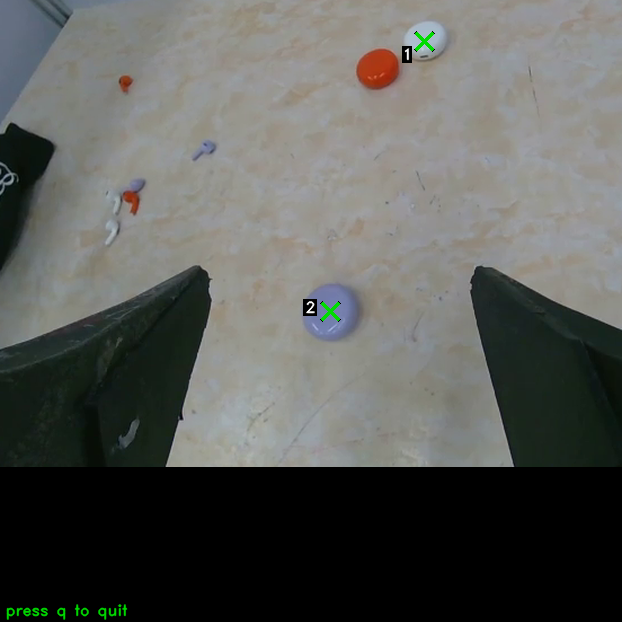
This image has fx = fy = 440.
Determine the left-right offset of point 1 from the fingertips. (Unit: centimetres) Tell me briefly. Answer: Roughly 8.2 centimetres right.
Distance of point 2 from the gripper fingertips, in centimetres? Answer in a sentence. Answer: I'd put it at 23.7 centimetres.
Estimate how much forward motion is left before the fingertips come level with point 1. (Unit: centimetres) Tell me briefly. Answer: Estimated 38.3 centimetres.
